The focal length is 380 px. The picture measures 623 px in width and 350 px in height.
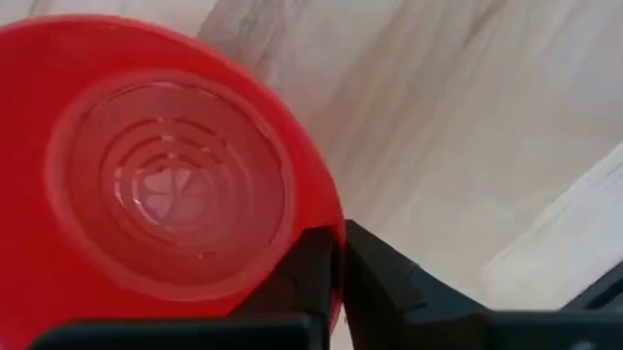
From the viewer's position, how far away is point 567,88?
0.143 meters

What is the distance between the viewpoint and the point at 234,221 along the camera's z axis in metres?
0.143

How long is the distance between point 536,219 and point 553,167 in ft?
0.080

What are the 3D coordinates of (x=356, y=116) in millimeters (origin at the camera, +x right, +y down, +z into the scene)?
(17, -22, 143)

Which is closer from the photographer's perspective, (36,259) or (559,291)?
(36,259)

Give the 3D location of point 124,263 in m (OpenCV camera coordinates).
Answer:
(-0.070, 0.033, 0.137)

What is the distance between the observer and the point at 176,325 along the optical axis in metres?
0.035

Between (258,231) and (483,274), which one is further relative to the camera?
(483,274)

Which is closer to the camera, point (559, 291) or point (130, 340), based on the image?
point (130, 340)

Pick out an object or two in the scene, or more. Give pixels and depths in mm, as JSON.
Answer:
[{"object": "small round red plastic bowl", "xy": [95, 188], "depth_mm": 133}]

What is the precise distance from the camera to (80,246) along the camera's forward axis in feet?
0.431

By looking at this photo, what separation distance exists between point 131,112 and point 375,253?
0.096 metres

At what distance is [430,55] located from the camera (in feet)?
0.445

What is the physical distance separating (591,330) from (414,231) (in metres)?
0.130

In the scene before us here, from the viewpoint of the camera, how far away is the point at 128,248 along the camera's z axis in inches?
5.44

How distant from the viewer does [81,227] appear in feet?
0.433

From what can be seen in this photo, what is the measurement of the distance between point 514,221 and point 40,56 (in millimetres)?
184

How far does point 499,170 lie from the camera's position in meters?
0.155
